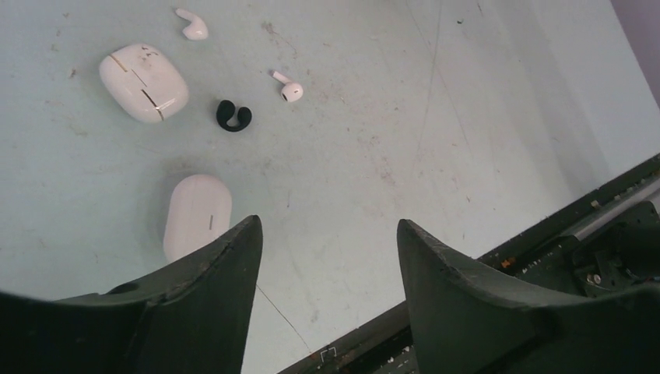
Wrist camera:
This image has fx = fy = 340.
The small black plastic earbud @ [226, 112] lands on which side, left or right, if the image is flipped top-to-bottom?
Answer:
left
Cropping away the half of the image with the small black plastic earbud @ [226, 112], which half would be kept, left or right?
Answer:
right
